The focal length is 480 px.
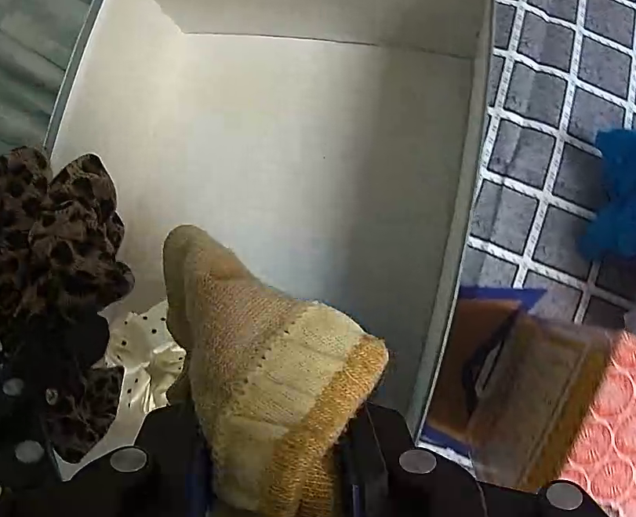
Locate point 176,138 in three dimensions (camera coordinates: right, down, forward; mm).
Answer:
(-93, -79, 304)

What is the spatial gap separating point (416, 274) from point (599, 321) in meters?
0.11

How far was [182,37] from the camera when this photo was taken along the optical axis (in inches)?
12.07

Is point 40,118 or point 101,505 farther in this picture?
point 40,118

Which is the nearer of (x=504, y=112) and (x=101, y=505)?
(x=101, y=505)

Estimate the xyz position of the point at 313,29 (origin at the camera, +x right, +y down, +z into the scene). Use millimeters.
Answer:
(-1, -140, 274)

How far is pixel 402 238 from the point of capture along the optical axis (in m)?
0.27

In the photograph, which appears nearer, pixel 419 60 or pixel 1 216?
pixel 1 216

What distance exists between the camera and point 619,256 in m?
0.24

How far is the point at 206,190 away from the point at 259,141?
0.148 feet

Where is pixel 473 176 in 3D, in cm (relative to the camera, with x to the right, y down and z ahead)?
(5.8, -3.0, 17.2)

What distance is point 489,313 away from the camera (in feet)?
0.85

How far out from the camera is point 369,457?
82 mm

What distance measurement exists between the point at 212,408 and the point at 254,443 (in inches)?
0.44

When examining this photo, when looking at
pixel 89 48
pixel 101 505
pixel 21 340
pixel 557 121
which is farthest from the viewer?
pixel 557 121

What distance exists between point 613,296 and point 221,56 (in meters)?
0.29

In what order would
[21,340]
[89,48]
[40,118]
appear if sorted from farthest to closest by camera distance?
[40,118] > [89,48] > [21,340]

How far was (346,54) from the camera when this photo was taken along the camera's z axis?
0.28 meters

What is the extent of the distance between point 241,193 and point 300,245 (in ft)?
0.16

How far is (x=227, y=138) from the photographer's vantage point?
0.971 ft

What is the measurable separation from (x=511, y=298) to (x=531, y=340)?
58mm

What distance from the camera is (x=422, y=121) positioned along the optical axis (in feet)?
0.89

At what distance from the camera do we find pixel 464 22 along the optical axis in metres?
0.23
